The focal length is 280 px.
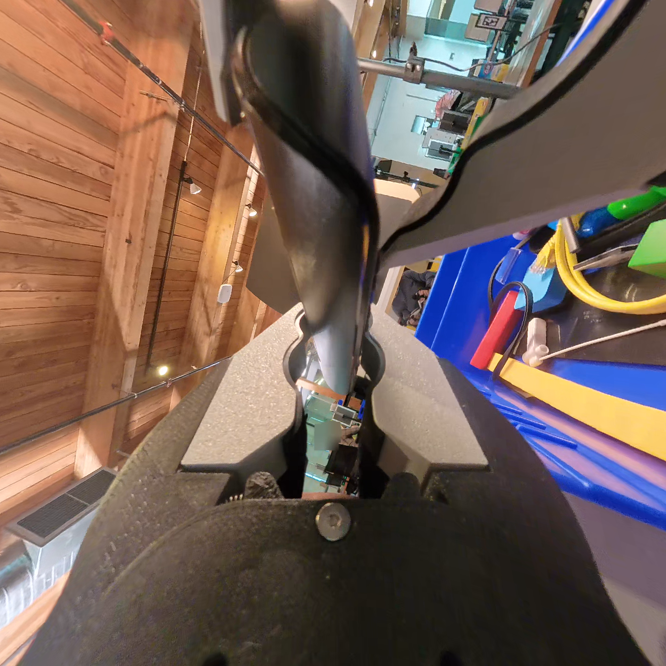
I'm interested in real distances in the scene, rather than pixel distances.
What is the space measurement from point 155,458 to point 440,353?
1.105 feet

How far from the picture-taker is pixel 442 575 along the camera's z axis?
0.144 feet

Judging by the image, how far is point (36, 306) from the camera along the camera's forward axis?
6.857ft

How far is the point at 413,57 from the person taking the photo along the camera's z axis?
0.542 metres

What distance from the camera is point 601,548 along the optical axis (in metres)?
0.150

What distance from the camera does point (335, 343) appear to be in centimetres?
9.5

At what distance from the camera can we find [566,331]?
0.752 feet

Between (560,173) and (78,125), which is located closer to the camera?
(560,173)

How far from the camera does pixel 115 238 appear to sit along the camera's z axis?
2372mm

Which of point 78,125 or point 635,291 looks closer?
point 635,291

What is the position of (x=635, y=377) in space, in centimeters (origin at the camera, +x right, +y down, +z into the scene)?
(17.4, 2.6, 16.1)

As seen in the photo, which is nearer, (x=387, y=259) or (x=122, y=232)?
(x=387, y=259)

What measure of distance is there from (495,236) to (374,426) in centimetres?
5.3

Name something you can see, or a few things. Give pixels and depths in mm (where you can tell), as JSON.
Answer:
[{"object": "green block", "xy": [648, 248], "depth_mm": 148}, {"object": "red block", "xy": [495, 331], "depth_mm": 301}, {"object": "yellow coiled cable", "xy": [605, 295]}]

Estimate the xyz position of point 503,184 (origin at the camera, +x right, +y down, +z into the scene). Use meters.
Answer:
(0.031, -0.027, 0.051)

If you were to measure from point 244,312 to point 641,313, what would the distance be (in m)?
5.108

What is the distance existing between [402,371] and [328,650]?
0.208 feet

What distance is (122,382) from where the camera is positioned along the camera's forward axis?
2585mm
